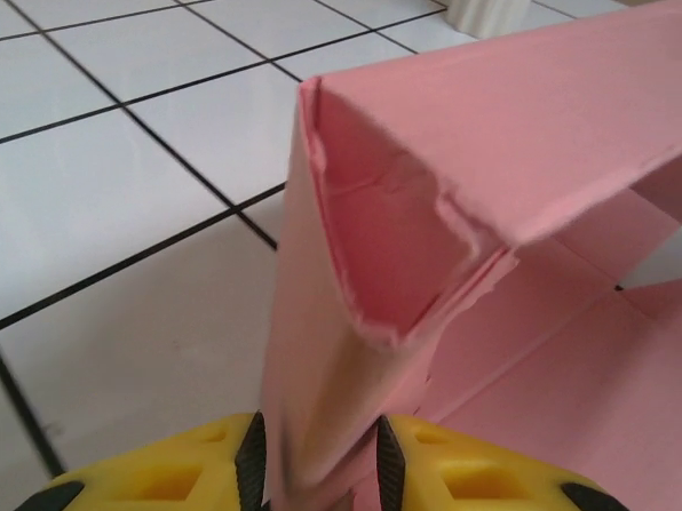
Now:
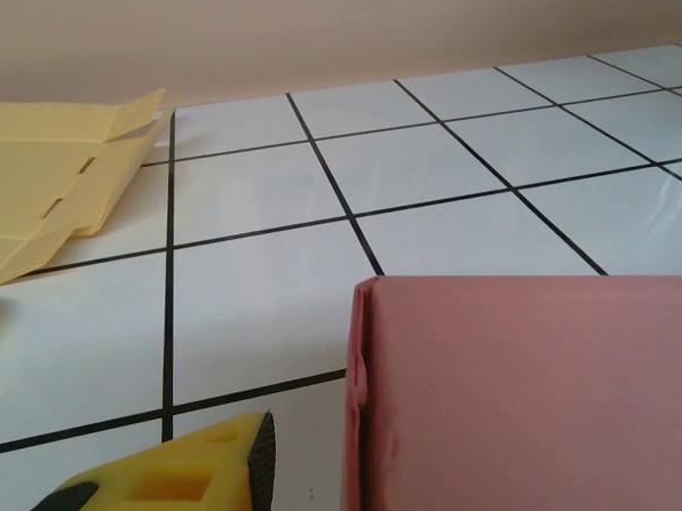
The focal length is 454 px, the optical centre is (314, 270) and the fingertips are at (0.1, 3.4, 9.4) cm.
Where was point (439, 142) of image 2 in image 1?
[186, 24]
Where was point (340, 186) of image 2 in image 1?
[95, 78]
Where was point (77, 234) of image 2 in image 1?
out of view
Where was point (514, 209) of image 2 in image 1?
[274, 78]
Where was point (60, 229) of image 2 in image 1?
out of view
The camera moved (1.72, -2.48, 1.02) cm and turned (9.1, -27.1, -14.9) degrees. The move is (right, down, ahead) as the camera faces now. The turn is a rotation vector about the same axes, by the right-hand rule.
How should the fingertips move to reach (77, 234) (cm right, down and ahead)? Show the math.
In image 1: out of view, so can't triangulate
Depth by eye ≈ 24.6 cm
Right of the camera ≈ -13.0 cm
Down from the camera ≈ -1.9 cm
From the fingertips = (right, down, depth) - fingertips = (-13.0, -1.9, 24.6) - (0.1, 3.4, 9.4) = (-13.1, -5.3, 15.2) cm
Between the fingers? no
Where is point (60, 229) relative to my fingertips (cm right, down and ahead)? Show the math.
In image 1: out of view, so can't triangulate
Depth by eye ≈ 24.1 cm
Right of the camera ≈ -13.7 cm
Down from the camera ≈ -2.2 cm
From the fingertips = (right, down, depth) - fingertips = (-13.7, -2.2, 24.1) - (0.1, 3.4, 9.4) = (-13.8, -5.6, 14.7) cm
Between the fingers? no
